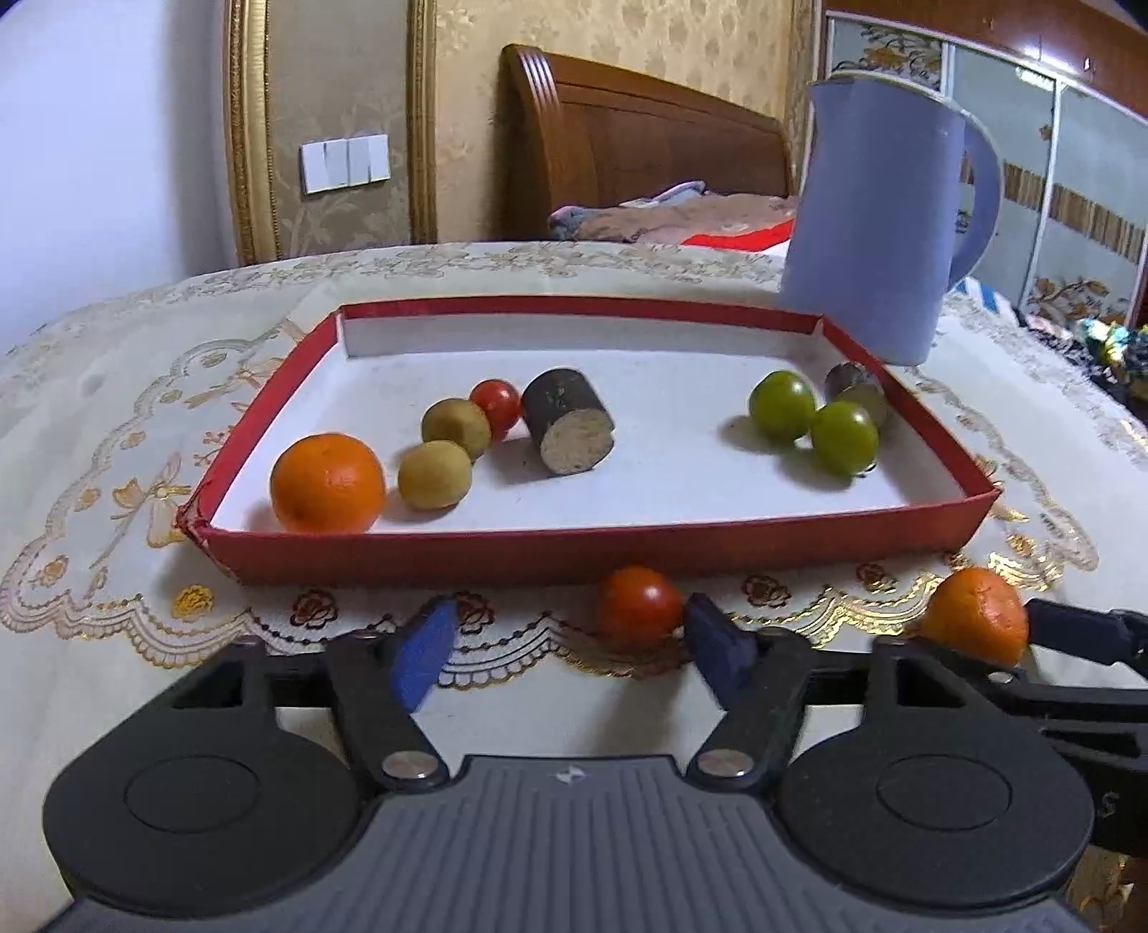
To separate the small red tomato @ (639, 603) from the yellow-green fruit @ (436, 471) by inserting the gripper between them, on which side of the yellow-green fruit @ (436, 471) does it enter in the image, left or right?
right

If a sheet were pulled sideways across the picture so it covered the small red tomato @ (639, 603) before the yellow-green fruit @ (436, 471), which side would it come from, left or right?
right

